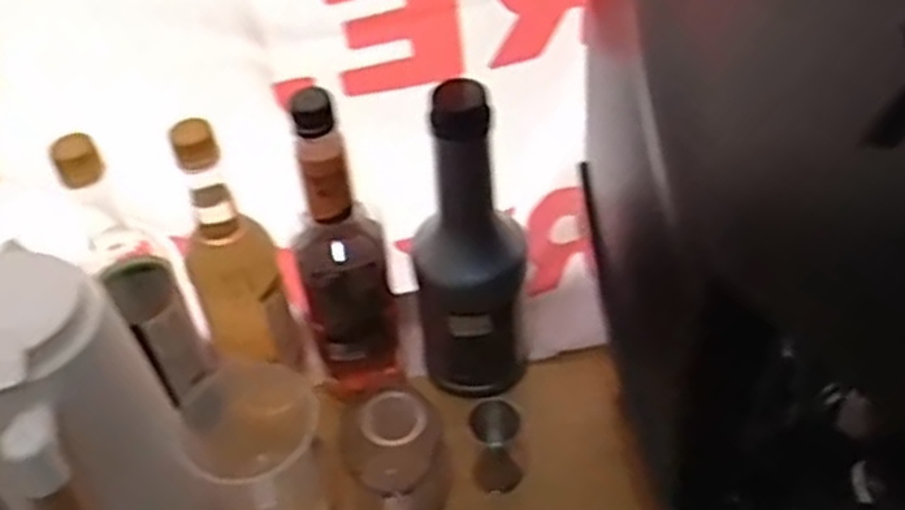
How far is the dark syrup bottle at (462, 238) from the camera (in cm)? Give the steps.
Endpoints: (468, 79), (468, 396)
Physical size ≈ 23.6 cm
Size in the image = 396 - 79 = 317 px
Focal length ≈ 920 px
Distance = focal length × physical size / size in the image = 920 × 23.6 / 317 = 68.5 cm
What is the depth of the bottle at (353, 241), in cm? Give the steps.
Endpoints: (304, 87), (375, 391)
Physical size ≈ 22.9 cm
Size in the image = √((375 - 304)² + (391 - 87)²) = 312 px
Distance = focal length × physical size / size in the image = 920 × 22.9 / 312 = 67.5 cm
